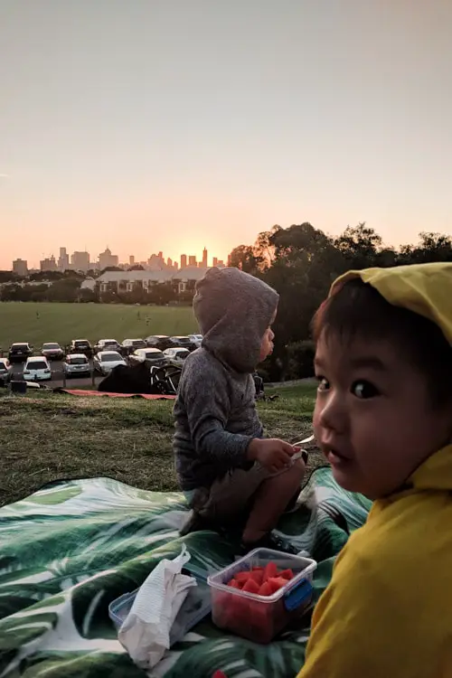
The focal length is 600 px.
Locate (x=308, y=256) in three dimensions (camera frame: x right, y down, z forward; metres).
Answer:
(3.67, -3.67, 26.69)

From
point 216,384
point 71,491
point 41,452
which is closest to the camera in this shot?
point 216,384

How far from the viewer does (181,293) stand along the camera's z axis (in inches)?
1596

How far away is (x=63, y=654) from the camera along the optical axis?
6.18 feet

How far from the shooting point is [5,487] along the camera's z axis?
12.9ft

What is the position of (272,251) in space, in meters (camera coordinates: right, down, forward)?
(2.18, -4.08, 28.19)

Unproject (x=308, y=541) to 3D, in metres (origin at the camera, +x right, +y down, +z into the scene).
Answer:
(0.38, 0.93, 2.77)

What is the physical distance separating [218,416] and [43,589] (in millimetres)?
1004

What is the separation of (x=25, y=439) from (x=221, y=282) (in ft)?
9.99

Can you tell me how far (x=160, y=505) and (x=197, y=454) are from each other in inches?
25.0

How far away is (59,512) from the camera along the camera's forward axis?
3316 millimetres

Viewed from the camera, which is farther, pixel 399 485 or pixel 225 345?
pixel 225 345

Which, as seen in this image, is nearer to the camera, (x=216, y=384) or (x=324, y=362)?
(x=324, y=362)

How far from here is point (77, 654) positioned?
1.88m

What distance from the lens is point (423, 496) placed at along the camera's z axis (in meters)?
1.05

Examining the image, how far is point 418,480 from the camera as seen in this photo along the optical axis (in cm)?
105

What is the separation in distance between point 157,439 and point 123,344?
2697 cm

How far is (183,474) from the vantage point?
2.94 meters

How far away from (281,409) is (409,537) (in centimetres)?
663

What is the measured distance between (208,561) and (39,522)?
1.13 metres

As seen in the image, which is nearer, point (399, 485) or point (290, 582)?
point (399, 485)

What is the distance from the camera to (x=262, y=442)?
8.36 feet

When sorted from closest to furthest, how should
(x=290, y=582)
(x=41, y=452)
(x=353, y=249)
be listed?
(x=290, y=582), (x=41, y=452), (x=353, y=249)
